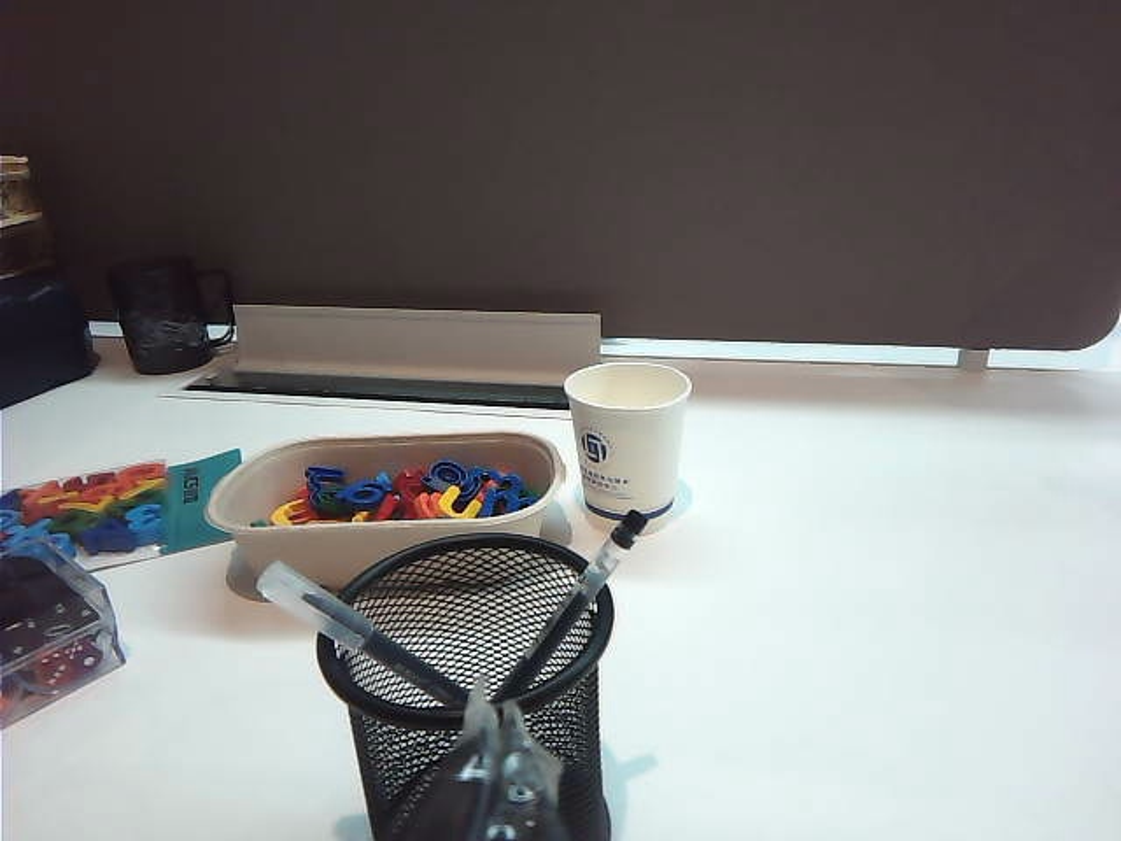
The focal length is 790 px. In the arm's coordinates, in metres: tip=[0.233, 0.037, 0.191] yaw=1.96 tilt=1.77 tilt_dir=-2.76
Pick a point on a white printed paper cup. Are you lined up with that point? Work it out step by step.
White printed paper cup: pixel (626, 440)
Spot straight below the gripper: below the image
Gap right in the image ≈ 0.029 m
Gap up in the image ≈ 0.327 m
Image right, in the arm's axes = (cos(yaw), sin(yaw)) = (cos(1.96), sin(1.96)) = (-0.379, 0.925)
Image up, in the arm's axes = (-sin(yaw), cos(yaw)) = (-0.925, -0.379)
Move = gap right × image right + gap up × image up = 0.029 × (-0.379, 0.925) + 0.327 × (-0.925, -0.379) = (-0.313, -0.097) m
New position = tip + move = (0.233, 0.037) + (-0.313, -0.097) = (-0.080, -0.060) m
Distance to move = √((-0.313)² + (-0.097)²) = 0.328 m
Lined up (within 0.02 m)? 0.328 ≥ 0.02, so no
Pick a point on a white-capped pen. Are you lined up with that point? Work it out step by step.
White-capped pen: pixel (345, 622)
Spot straight below the gripper: below the image
Gap right in the image ≈ -0.062 m
Gap up in the image ≈ 0.121 m
Image right, in the arm's axes = (cos(yaw), sin(yaw)) = (cos(1.96), sin(1.96)) = (-0.379, 0.925)
Image up, in the arm's axes = (-sin(yaw), cos(yaw)) = (-0.925, -0.379)
Move = gap right × image right + gap up × image up = -0.062 × (-0.379, 0.925) + 0.121 × (-0.925, -0.379) = (-0.088, -0.103) m
New position = tip + move = (0.233, 0.037) + (-0.088, -0.103) = (0.145, -0.066) m
Distance to move = √((-0.088)² + (-0.103)²) = 0.135 m
Lined up (within 0.02 m)? 0.135 ≥ 0.02, so no
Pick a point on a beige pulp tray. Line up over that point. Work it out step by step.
Beige pulp tray: pixel (389, 498)
Spot straight below the gripper: below the image
Gap right in the image ≈ -0.107 m
Gap up in the image ≈ 0.337 m
Image right, in the arm's axes = (cos(yaw), sin(yaw)) = (cos(1.96), sin(1.96)) = (-0.379, 0.925)
Image up, in the arm's axes = (-sin(yaw), cos(yaw)) = (-0.925, -0.379)
Move = gap right × image right + gap up × image up = -0.107 × (-0.379, 0.925) + 0.337 × (-0.925, -0.379) = (-0.271, -0.227) m
New position = tip + move = (0.233, 0.037) + (-0.271, -0.227) = (-0.038, -0.190) m
Distance to move = √((-0.271)² + (-0.227)²) = 0.354 m
Lined up to begin with (within 0.02 m)? 0.354 ≥ 0.02, so no
